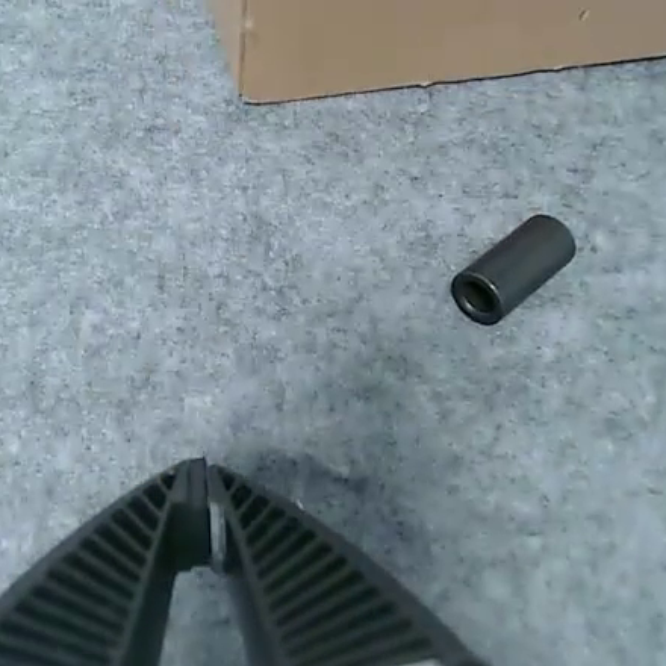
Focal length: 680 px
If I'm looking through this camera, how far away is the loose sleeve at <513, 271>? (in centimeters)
Looks like 19.3 centimeters.

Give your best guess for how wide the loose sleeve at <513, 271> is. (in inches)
I'd say 0.7 inches.

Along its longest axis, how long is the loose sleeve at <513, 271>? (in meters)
0.038 meters or so.

